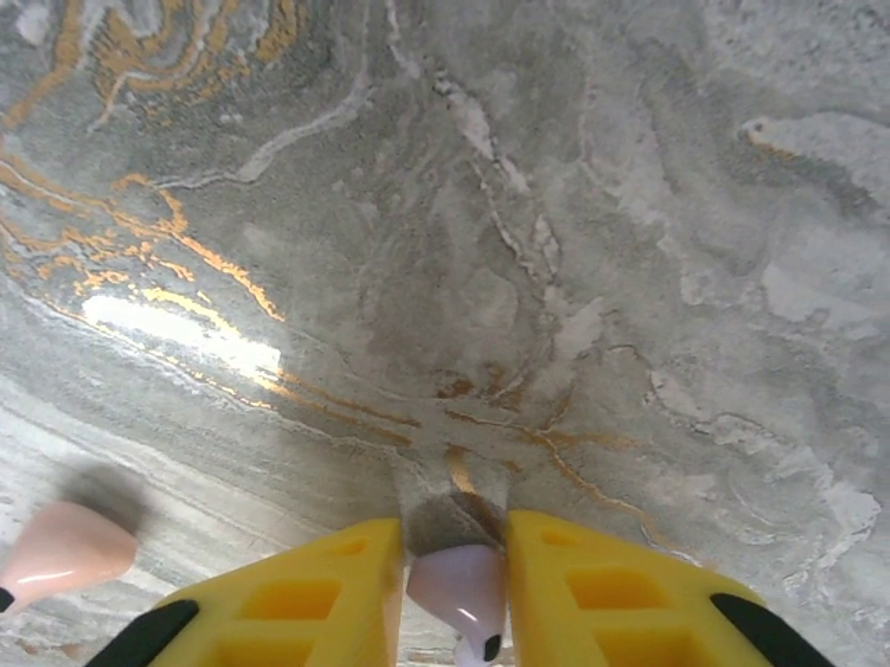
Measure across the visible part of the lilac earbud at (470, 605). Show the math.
Real span ≈ 1.4 cm
Edges: (420, 605), (505, 605)
Span in the image = 505 - 420 = 85 px
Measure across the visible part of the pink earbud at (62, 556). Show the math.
Real span ≈ 1.4 cm
Edges: (46, 505), (73, 590)
Span in the image = sqrt((73 - 46)^2 + (590 - 505)^2) = 89 px
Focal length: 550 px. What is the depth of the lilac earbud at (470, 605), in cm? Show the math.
Distance = focal length * real span / span in the image = 550 * 1.4 / 85 = 9.1 cm
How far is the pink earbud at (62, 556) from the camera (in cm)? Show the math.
Distance = focal length * real span / span in the image = 550 * 1.4 / 89 = 8.7 cm
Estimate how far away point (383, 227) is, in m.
0.072
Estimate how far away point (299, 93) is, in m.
0.065
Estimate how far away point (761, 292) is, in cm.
7.6
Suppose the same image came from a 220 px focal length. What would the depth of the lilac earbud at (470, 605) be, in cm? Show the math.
Distance = focal length * real span / span in the image = 220 * 1.4 / 85 = 3.6 cm
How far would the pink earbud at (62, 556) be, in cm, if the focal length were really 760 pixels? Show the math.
Distance = focal length * real span / span in the image = 760 * 1.4 / 89 = 12.0 cm
